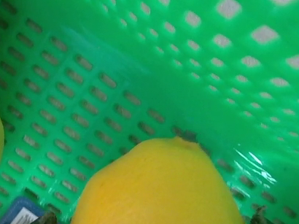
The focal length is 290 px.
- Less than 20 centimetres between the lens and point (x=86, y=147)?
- Yep.
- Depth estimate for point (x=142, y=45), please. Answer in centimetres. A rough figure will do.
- About 10 centimetres.
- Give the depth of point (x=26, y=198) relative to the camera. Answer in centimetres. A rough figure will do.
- About 12 centimetres.
